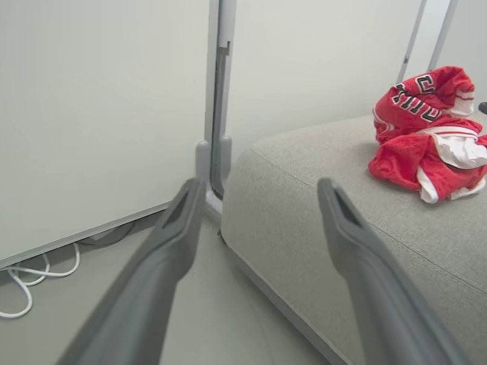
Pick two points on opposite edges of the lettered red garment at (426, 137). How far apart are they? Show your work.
True span: about 18.1 cm
Opposite edges: (406, 80), (447, 196)
Span in pixels = sqrt((447 - 406)^2 + (196 - 80)^2) = 123 px
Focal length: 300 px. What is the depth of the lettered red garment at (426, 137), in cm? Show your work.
Depth = focal length * true span / span in pixels = 300 * 18.1 / 123 = 44.1 cm
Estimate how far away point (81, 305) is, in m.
0.61
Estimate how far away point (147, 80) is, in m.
0.65
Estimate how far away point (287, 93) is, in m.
1.00
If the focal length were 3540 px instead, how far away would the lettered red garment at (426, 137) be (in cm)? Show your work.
Depth = focal length * true span / span in pixels = 3540 * 18.1 / 123 = 520.9 cm
